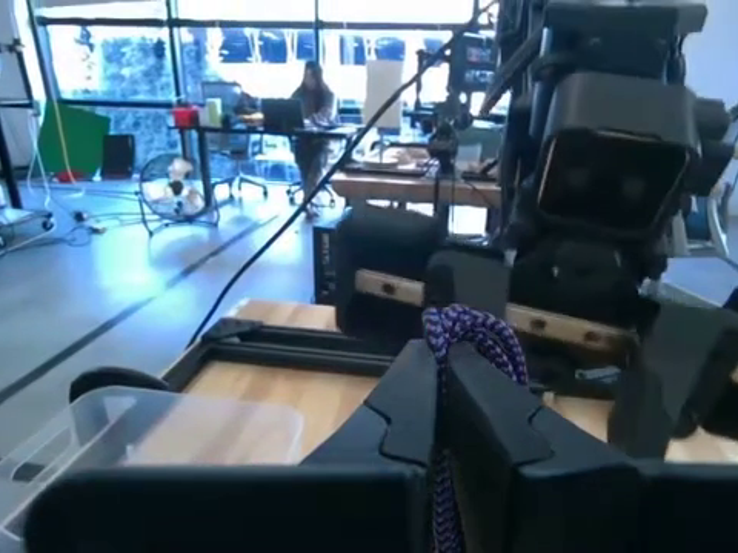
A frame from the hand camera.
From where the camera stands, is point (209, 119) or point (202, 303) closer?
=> Point (202, 303).
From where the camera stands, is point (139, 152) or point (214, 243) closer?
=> Point (214, 243).
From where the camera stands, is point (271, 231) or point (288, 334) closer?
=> Point (288, 334).
